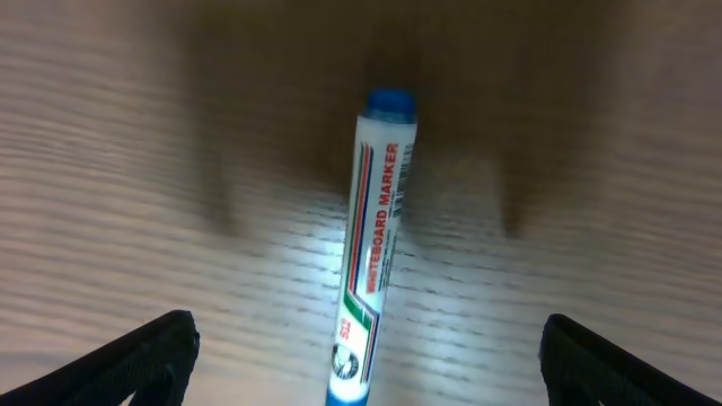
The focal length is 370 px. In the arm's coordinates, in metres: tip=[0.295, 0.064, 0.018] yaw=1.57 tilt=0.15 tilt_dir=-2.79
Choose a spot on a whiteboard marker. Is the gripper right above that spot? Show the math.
Whiteboard marker: at (370, 259)
Spot straight below the gripper: (364, 296)
Gap right in the image ≈ 0.002 m
Gap up in the image ≈ 0.012 m
Image right, in the arm's axes = (cos(yaw), sin(yaw)) = (cos(1.57), sin(1.57)) = (0.001, 1.000)
Image up, in the arm's axes = (-sin(yaw), cos(yaw)) = (-1.000, 0.001)
Move = gap right · image right + gap up · image up = 0.002 · (0.001, 1.000) + 0.012 · (-1.000, 0.001) = (-0.012, 0.002) m
Goal = tip + move = (0.295, 0.064) + (-0.012, 0.002) = (0.283, 0.066) m
Length of the move = √((-0.012)² + 0.002²) = 0.012 m
Lined up (within 0.02 m)? 0.012 < 0.02, so yes
